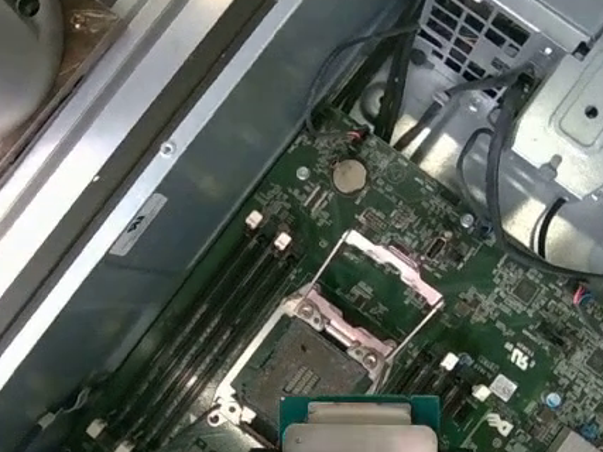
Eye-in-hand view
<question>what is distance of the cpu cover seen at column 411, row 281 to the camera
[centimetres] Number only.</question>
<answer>32.0</answer>
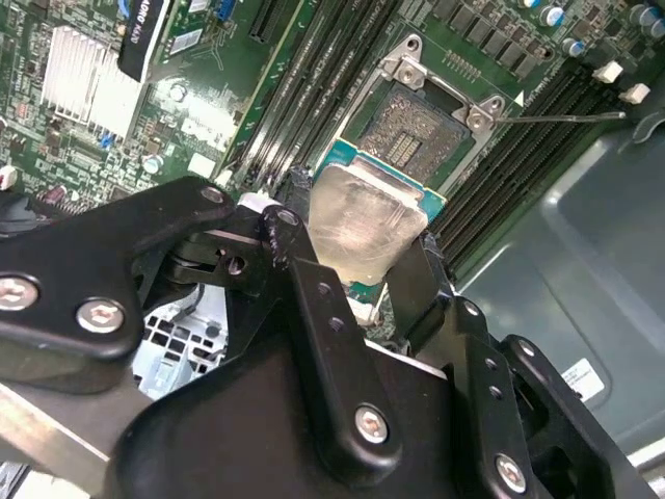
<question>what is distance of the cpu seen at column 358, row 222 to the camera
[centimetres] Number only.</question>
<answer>14.4</answer>
